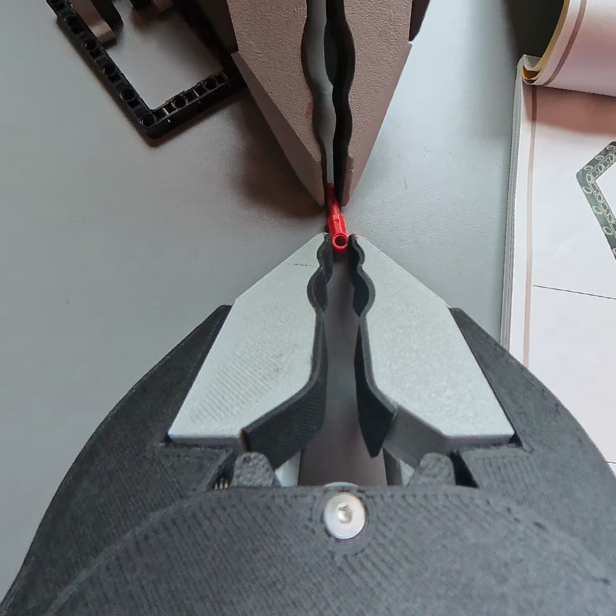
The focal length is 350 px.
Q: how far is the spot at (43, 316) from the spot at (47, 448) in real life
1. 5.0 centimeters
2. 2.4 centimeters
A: 1.
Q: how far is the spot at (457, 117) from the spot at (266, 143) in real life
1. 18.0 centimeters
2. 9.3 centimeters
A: 2.
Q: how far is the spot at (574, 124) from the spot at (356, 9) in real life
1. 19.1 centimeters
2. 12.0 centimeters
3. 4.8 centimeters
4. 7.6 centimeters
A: 2.
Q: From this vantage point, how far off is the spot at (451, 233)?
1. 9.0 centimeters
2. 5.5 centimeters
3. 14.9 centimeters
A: 3.
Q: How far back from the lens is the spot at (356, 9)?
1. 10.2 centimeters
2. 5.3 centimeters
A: 1.
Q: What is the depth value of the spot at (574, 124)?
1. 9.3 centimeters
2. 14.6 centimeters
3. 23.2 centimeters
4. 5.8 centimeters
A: 2.
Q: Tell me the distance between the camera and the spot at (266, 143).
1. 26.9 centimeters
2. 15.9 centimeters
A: 2.
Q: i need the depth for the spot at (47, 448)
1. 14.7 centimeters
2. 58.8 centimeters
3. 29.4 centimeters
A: 1.
